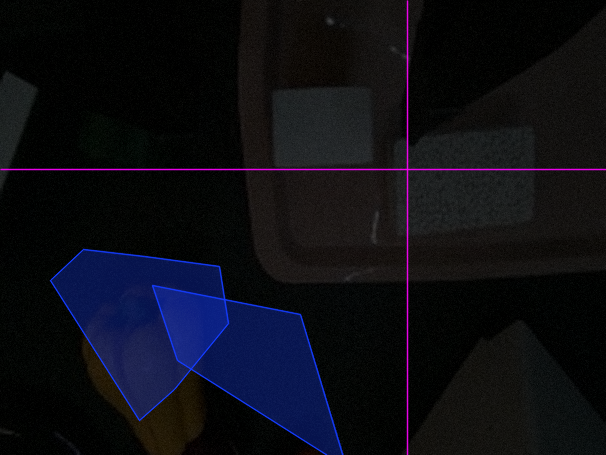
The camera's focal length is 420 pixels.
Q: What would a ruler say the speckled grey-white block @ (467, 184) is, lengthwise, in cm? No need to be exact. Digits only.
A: 6
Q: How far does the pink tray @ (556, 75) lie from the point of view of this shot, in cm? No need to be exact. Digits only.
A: 20
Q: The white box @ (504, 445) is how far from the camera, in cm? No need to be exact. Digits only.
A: 17
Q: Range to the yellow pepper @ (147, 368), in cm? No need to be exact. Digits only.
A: 16
